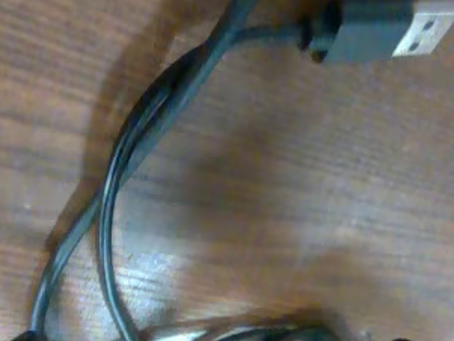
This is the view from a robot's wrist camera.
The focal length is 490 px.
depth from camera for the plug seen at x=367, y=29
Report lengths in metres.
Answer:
Around 0.101 m
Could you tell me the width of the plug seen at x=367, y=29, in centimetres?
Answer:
Around 1.2 cm
